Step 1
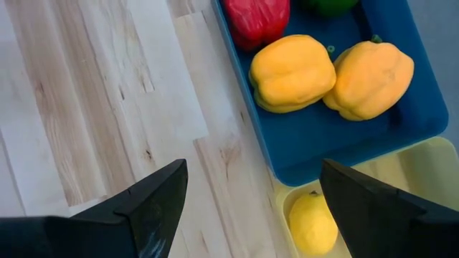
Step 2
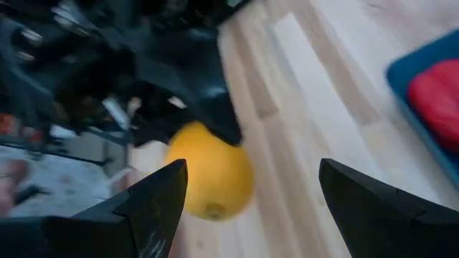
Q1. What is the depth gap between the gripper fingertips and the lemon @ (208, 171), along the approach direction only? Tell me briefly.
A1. 0.015 m or so.

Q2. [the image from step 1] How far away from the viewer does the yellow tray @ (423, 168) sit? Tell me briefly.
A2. Somewhere near 0.267 m.

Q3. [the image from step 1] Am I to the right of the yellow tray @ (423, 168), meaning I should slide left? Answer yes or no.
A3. no

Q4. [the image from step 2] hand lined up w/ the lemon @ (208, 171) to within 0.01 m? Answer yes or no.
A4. no

